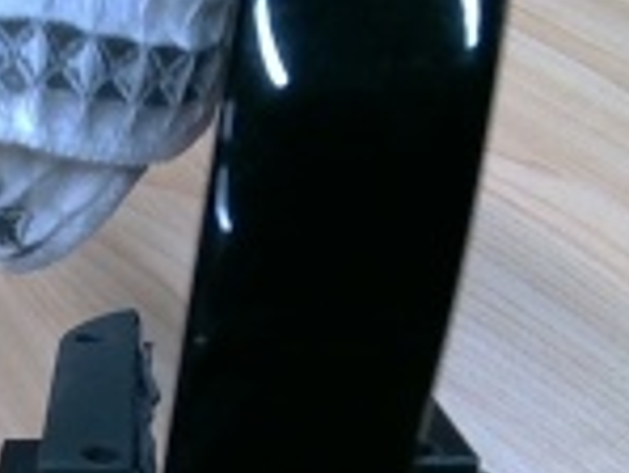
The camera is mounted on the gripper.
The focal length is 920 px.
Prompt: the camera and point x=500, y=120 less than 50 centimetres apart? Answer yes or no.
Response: Yes

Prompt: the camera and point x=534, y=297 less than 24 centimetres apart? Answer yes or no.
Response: No

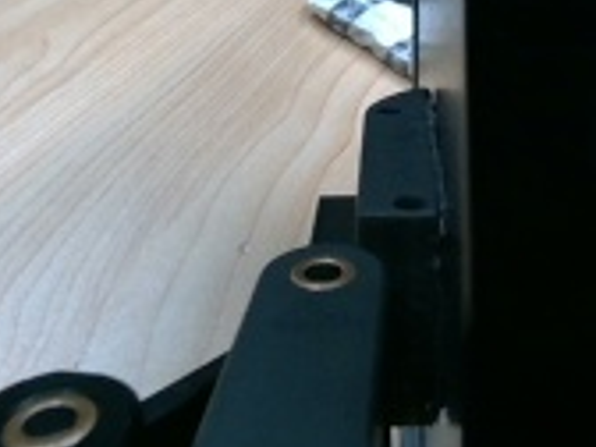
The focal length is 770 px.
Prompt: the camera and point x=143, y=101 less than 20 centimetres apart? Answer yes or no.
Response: No

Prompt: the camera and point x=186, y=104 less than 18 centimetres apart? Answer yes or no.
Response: No

